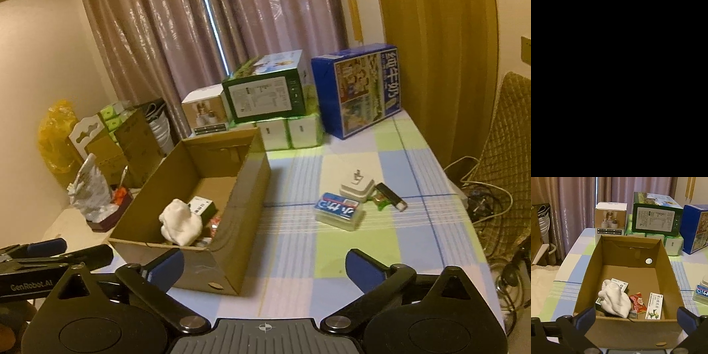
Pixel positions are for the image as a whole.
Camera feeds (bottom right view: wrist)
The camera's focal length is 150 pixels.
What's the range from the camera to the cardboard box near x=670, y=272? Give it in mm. Roughly 397 millimeters.
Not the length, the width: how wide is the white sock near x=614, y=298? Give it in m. Roughly 0.091 meters.
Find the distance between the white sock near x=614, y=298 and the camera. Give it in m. Roughly 0.359 meters.
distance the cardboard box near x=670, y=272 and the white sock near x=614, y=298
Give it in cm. Roughly 15.9 centimeters.
